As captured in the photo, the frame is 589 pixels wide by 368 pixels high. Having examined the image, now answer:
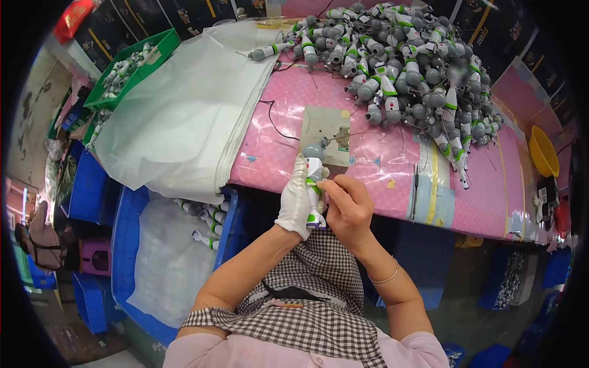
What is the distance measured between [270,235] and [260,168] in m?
0.163

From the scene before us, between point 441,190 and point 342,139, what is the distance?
0.921 ft

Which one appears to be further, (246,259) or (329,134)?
(329,134)

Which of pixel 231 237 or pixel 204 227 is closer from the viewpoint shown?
pixel 231 237

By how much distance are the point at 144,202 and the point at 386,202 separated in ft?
2.733

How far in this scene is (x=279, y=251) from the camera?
0.278 metres

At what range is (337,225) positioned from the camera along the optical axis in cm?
26.9

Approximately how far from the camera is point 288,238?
10.61 inches

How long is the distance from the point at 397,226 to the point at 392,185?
54.2cm

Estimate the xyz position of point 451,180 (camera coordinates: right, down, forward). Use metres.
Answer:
(0.391, -0.013, 0.351)

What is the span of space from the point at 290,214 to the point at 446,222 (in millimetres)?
374

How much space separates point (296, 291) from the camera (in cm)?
39.1

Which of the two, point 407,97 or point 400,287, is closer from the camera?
point 400,287

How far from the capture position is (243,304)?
1.354 ft

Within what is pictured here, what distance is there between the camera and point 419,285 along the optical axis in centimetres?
68.6

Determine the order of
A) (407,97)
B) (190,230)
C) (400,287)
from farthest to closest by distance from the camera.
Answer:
1. (190,230)
2. (407,97)
3. (400,287)

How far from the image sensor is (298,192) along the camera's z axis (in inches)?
10.57

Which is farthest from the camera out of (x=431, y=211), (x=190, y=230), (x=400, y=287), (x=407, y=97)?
(x=190, y=230)

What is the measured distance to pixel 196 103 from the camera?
43.6cm

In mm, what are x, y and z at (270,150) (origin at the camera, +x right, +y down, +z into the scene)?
(-53, -75, 395)

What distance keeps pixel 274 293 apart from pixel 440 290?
912 mm

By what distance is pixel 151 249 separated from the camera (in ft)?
1.723

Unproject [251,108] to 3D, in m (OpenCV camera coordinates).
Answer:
(-0.106, -0.186, 0.418)
